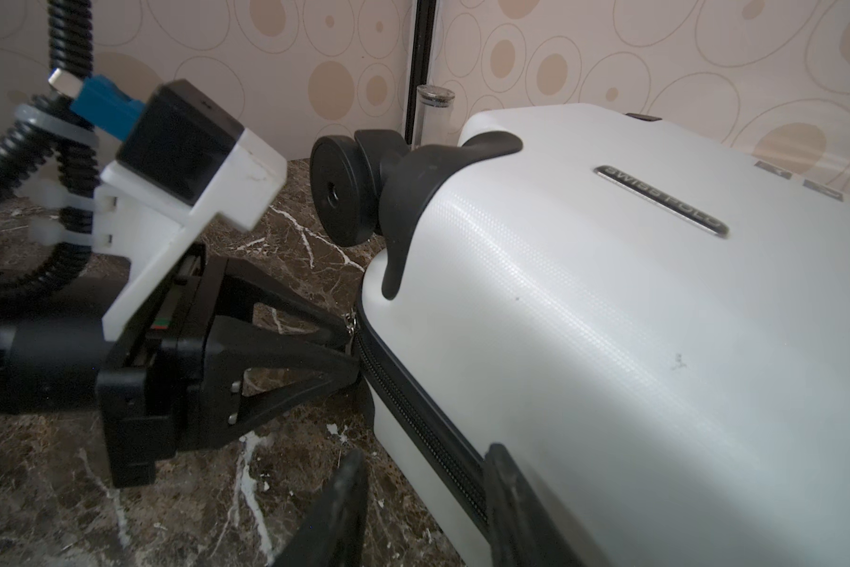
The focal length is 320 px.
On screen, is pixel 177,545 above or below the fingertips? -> Below
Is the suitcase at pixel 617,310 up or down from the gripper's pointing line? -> Up
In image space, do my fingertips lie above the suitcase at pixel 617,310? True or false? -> False
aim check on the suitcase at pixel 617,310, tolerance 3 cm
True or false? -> False
